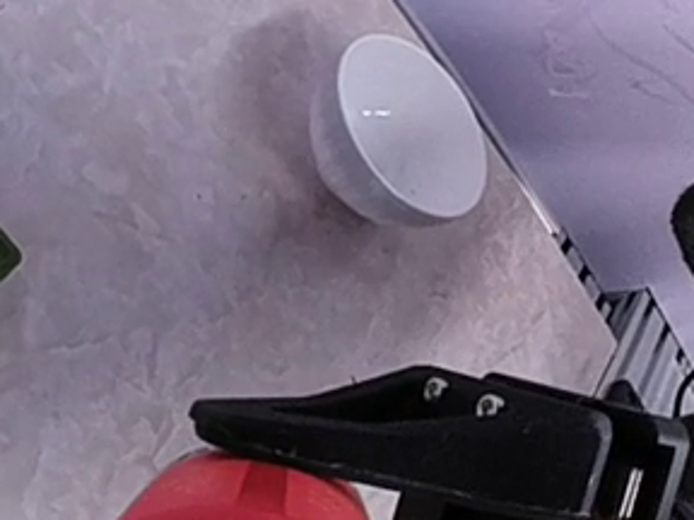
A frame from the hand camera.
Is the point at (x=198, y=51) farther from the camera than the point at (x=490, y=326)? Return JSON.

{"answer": false}

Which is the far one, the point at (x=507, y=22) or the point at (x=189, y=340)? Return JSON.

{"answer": "point at (x=507, y=22)"}

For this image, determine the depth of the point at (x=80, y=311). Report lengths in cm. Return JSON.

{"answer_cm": 38.4}

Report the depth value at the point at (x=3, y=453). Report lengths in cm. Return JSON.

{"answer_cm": 33.7}

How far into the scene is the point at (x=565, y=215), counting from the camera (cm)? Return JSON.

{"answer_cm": 75.7}

